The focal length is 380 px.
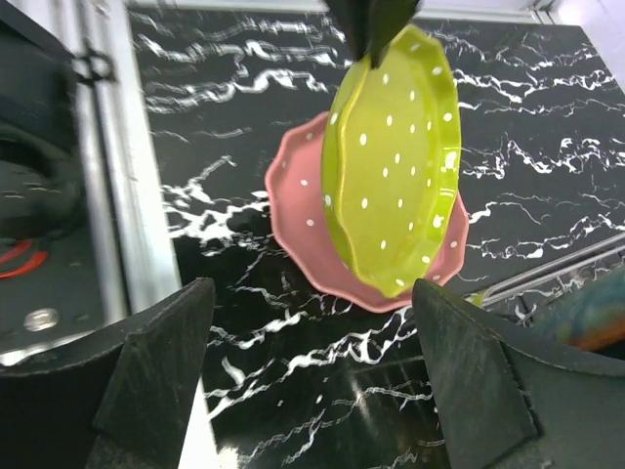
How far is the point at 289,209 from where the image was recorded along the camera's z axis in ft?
1.084

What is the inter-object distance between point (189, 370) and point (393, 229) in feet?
0.718

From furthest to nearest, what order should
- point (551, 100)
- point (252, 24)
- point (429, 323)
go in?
point (551, 100) → point (252, 24) → point (429, 323)

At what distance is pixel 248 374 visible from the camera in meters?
0.283

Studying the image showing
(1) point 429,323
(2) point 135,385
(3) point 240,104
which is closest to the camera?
(2) point 135,385

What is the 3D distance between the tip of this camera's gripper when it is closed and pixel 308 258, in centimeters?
16.3

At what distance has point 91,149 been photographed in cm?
31.1

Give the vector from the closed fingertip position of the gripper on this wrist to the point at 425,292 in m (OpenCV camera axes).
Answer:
(0.040, 0.000, -0.015)

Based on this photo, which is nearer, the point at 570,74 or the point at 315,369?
the point at 315,369

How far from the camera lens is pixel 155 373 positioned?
96mm

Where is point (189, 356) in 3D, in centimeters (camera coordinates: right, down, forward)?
(-4.0, 3.7, 12.1)

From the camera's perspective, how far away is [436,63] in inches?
11.16

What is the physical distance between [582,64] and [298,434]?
0.676 m

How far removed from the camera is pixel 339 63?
433 mm

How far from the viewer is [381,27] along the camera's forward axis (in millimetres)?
180

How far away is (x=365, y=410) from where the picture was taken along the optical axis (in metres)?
0.298

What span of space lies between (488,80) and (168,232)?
1.479 feet

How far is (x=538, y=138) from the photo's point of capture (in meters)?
0.491

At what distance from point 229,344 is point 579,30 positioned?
2.449 ft

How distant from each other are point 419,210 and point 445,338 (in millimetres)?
236

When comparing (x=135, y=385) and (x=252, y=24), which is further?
(x=252, y=24)

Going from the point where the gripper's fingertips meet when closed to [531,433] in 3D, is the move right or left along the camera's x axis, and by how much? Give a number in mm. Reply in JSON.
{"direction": "right", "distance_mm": 41}

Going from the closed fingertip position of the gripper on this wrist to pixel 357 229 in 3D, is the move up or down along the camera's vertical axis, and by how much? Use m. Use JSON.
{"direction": "up", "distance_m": 0.026}

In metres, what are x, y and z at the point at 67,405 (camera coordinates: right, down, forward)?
(-0.041, 0.027, 0.063)

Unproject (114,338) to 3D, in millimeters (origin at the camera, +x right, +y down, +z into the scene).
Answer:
(-46, 23, 87)

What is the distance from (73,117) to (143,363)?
0.554 ft

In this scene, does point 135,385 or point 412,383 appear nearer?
point 135,385
